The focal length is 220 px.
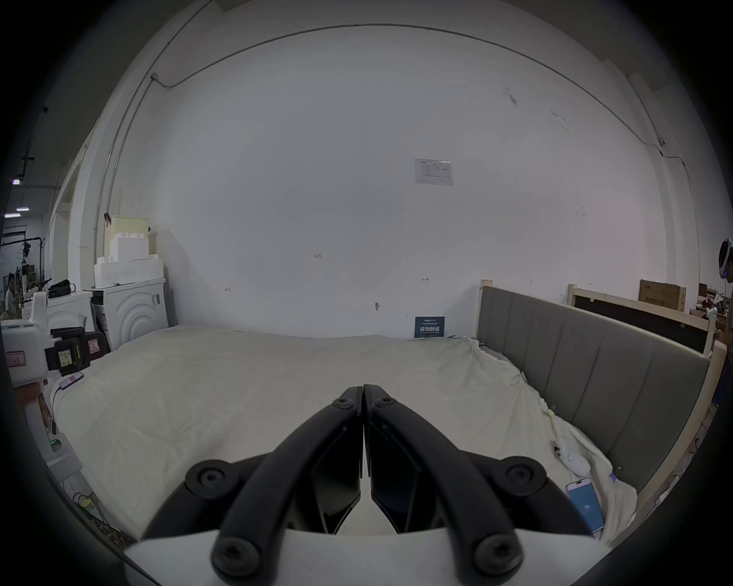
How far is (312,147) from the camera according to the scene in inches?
43.60

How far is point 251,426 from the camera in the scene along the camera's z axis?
45.4 centimetres

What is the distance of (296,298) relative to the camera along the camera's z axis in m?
1.242

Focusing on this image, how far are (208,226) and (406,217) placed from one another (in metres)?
1.326

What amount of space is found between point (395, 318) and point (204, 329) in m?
1.236

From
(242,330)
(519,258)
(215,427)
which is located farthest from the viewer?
(242,330)

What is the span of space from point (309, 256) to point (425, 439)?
4.028 feet

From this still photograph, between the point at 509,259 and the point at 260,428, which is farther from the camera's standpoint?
the point at 509,259

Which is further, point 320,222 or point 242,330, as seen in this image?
point 242,330

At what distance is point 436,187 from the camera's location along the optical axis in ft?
3.670

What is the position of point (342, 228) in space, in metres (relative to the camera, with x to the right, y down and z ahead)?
(-0.137, -0.365, 1.178)

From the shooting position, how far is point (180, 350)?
797 millimetres

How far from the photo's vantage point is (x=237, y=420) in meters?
0.462

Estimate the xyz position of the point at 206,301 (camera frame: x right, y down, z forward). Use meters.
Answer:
(-1.145, 0.059, 1.278)

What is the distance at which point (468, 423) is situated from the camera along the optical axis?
1.534ft

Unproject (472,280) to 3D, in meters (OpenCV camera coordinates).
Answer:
(0.625, -0.080, 1.185)

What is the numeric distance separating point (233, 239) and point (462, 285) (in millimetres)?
1454

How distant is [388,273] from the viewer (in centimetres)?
120.2

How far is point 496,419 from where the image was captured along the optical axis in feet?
1.495

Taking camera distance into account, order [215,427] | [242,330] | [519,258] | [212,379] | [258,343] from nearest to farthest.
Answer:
[215,427] < [212,379] < [258,343] < [519,258] < [242,330]

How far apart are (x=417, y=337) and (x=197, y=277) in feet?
5.150

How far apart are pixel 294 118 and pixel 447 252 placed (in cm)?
132.2

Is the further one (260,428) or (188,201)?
(188,201)
